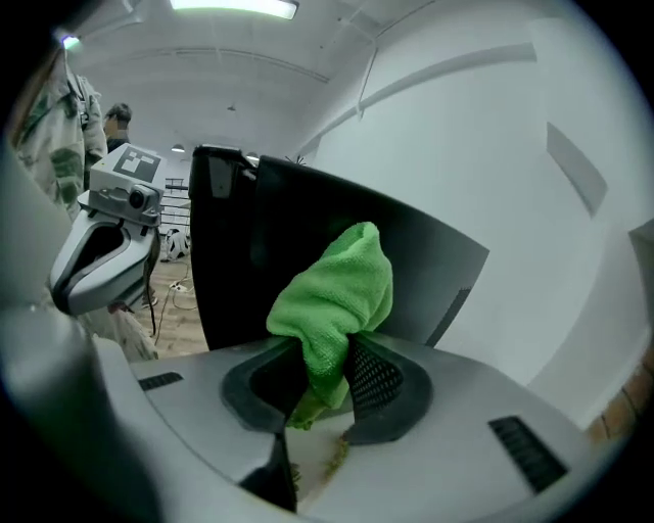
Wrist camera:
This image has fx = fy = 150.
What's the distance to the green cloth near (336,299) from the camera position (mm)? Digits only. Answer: 88
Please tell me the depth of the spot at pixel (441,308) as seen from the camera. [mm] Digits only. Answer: 202
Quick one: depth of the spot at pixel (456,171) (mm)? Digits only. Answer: 443
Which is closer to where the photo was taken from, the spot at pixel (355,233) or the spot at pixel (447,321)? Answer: spot at pixel (355,233)
